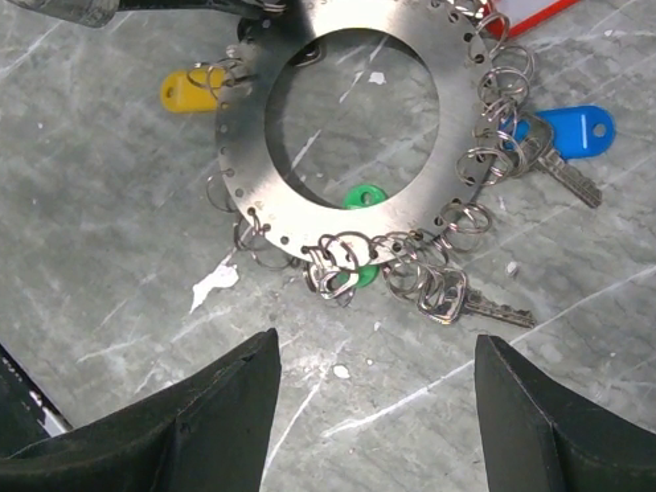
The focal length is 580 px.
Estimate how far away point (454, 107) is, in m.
0.264
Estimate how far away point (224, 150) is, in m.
0.287
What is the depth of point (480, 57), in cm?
25.7
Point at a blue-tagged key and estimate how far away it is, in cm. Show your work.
Location: (582, 124)
Edge pixels: (555, 135), (614, 128)
Apparent size = sqrt((614 - 555)^2 + (135 - 128)^2) = 59 px
True size ≈ 2.5 cm
Distance = focal length * true size / apparent size = 580 * 2.5 / 59 = 24.6 cm
